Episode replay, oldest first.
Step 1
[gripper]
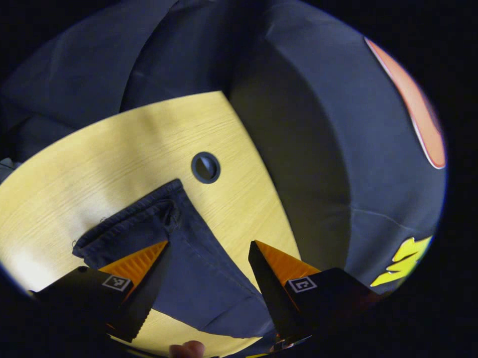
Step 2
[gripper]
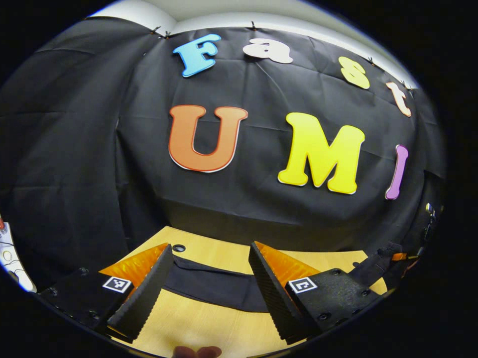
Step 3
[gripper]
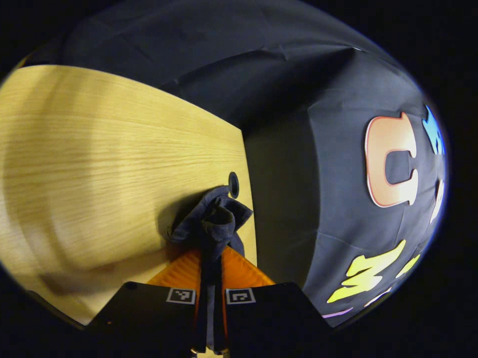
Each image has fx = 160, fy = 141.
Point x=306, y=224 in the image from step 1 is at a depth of thirty-five centimetres.
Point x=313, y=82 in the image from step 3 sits twenty-nine centimetres from the camera.
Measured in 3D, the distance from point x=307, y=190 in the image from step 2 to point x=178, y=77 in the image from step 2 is seventy-six centimetres.
